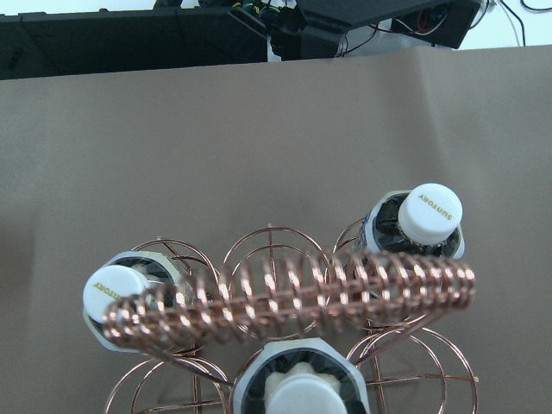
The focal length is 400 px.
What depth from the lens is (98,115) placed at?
48.4 centimetres

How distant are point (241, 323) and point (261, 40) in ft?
1.54

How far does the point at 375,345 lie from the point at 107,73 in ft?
1.47

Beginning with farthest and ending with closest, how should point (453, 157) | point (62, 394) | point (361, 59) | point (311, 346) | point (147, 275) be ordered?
point (361, 59) → point (453, 157) → point (62, 394) → point (147, 275) → point (311, 346)

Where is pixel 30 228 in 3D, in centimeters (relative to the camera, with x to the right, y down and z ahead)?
(-26.8, 2.0, 43.6)

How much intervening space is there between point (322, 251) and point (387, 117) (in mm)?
192

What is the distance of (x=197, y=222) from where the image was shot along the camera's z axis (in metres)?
0.44

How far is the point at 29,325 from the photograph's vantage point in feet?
1.32

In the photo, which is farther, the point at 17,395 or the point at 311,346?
the point at 17,395

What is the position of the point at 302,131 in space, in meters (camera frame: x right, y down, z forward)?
(0.031, -0.092, 0.474)

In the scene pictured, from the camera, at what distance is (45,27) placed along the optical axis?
0.49 m

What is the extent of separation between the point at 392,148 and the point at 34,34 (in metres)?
0.46

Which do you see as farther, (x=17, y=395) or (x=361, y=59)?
(x=361, y=59)

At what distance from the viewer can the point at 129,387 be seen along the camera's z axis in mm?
381

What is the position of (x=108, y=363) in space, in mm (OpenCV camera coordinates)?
(-163, 150, 388)

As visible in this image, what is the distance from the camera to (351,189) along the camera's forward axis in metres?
0.45

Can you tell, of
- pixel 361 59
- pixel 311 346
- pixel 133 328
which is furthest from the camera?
pixel 361 59

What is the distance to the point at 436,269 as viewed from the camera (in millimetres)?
147

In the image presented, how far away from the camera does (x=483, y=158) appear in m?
0.46

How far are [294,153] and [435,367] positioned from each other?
26.7 centimetres

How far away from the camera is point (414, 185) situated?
1.477ft

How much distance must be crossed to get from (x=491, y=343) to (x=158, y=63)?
0.51 metres
